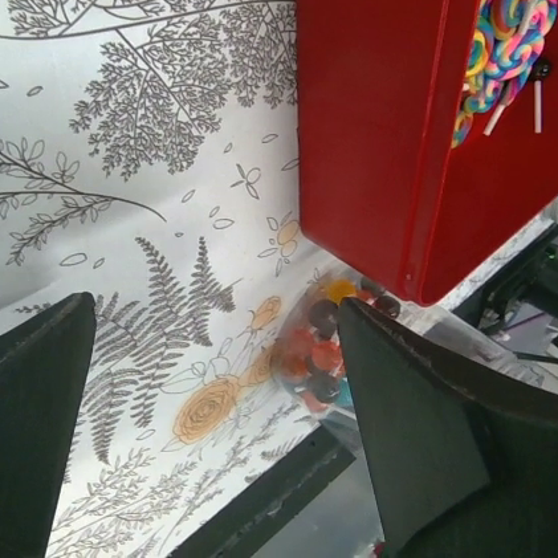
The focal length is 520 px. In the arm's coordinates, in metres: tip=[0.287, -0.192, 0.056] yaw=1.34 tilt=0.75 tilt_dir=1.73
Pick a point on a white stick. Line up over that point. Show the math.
White stick: pixel (538, 84)
Going straight down, the gripper lands at: (139, 246)
Offset right in the image ≈ 0.237 m
Offset up in the image ≈ 0.011 m
Image right, in the arm's axes = (cos(yaw), sin(yaw)) = (cos(1.34), sin(1.34)) = (0.229, 0.973)
Image up, in the arm's axes = (-sin(yaw), cos(yaw)) = (-0.973, 0.229)
Move = offset right × image right + offset up × image up = 0.237 × (0.229, 0.973) + 0.011 × (-0.973, 0.229) = (0.044, 0.233) m
Goal = tip + move = (0.287, -0.192) + (0.044, 0.233) = (0.331, 0.041) m
Distance to move = √(0.044² + 0.233²) = 0.237 m
Lined up before the move (within 0.02 m)? 0.237 ≥ 0.02, so no
